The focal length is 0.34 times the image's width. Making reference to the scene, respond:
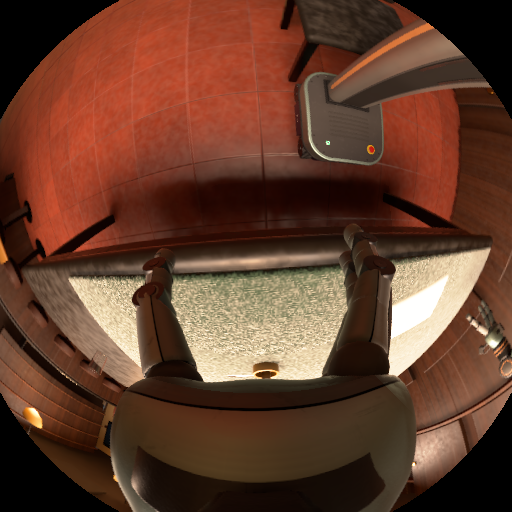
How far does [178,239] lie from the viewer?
0.380m

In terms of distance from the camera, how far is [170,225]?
1.064 metres

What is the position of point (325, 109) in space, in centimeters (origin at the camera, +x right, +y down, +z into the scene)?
(30.1, -63.5, 52.7)

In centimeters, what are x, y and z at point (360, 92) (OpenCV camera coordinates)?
(37.2, -58.3, 34.3)

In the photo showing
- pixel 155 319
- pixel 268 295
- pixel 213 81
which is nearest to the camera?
pixel 155 319

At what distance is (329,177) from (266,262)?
930 mm

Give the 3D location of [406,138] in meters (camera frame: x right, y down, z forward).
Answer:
(1.071, -0.836, 0.704)

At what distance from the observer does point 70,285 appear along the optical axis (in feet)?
0.923

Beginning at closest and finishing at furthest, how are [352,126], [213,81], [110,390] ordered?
[352,126] → [213,81] → [110,390]

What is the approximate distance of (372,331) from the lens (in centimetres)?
3.9

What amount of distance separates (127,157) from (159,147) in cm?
26.4

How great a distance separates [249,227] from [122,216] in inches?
37.76

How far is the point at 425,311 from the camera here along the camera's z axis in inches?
11.91

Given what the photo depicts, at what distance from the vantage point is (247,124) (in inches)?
30.15

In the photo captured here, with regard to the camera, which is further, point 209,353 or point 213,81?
point 213,81

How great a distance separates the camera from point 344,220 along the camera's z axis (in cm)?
105.2

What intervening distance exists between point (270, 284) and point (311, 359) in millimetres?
281

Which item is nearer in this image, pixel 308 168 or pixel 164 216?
pixel 308 168

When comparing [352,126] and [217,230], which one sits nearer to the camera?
[352,126]

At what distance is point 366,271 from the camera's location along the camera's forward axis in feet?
0.219

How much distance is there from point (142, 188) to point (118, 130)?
49.0 cm

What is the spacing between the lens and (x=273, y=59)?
0.531 m

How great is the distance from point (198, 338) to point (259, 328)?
0.130 meters
